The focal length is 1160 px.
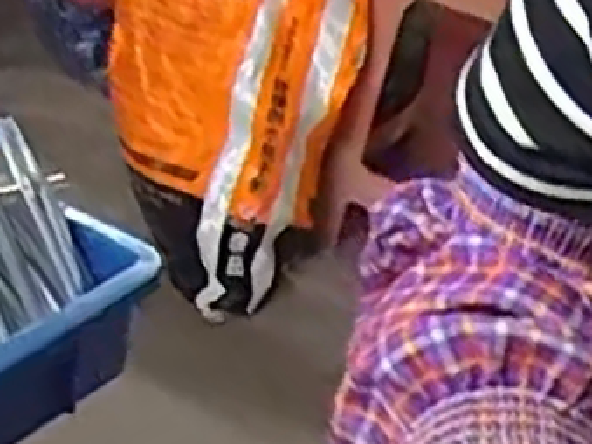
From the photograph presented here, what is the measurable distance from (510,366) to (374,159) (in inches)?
55.89

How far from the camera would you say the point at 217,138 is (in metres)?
1.472

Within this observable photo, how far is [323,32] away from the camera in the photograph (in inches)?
55.44

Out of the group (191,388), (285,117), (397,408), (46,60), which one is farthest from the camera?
(46,60)

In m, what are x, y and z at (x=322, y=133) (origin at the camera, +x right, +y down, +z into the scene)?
(0.033, -0.109, 1.438)

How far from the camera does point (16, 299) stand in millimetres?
612

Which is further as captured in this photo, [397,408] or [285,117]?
[285,117]

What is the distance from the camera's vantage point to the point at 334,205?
1.531 metres

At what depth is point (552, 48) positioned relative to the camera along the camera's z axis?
0.297 meters

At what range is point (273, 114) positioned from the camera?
1.395m

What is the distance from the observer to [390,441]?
14.12 inches

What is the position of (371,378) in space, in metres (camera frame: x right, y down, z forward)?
(0.023, 0.048, 0.353)

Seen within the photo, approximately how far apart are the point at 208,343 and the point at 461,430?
104.8cm

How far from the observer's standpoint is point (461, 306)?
35.0 centimetres

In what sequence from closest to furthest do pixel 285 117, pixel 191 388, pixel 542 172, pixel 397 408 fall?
pixel 542 172 → pixel 397 408 → pixel 191 388 → pixel 285 117

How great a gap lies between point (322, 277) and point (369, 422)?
3.868 feet

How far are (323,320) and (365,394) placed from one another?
1.134 meters

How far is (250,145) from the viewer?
138.2 centimetres

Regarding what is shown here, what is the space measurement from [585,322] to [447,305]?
1.65 inches

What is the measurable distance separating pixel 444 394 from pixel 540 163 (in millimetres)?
78

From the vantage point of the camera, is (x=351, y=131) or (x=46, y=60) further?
(x=46, y=60)

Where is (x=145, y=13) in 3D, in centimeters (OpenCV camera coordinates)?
(-18.3, -25.5, 142.0)

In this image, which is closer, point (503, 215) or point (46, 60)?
point (503, 215)
